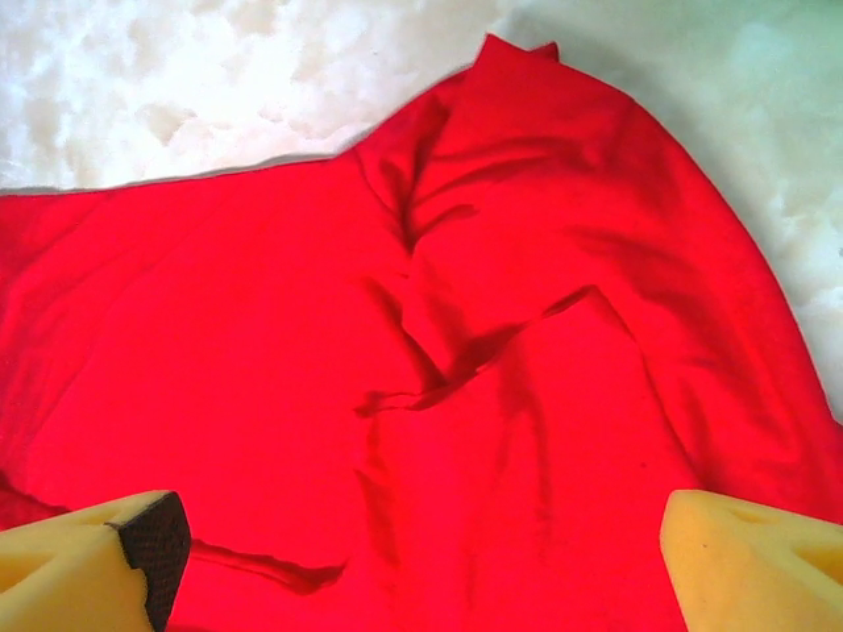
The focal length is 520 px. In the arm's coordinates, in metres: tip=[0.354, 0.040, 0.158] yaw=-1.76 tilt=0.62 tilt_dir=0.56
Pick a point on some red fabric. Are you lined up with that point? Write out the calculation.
Red fabric: at (426, 368)
Where the gripper would land if lowered vertically: (565, 401)
Gap right in the picture ≈ -0.062 m
Gap up in the picture ≈ 0.012 m
Picture right, in the arm's axes = (cos(yaw), sin(yaw)) = (cos(-1.76), sin(-1.76)) = (-0.188, -0.982)
Picture up, in the arm's axes = (-sin(yaw), cos(yaw)) = (0.982, -0.188)
Move = gap right · picture right + gap up · picture up = -0.062 · (-0.188, -0.982) + 0.012 · (0.982, -0.188) = (0.023, 0.059) m
Target = tip + move = (0.354, 0.040) + (0.023, 0.059) = (0.377, 0.099) m
Distance to move = √(0.023² + 0.059²) = 0.063 m
Lined up (within 0.02 m)? 0.063 ≥ 0.02, so no
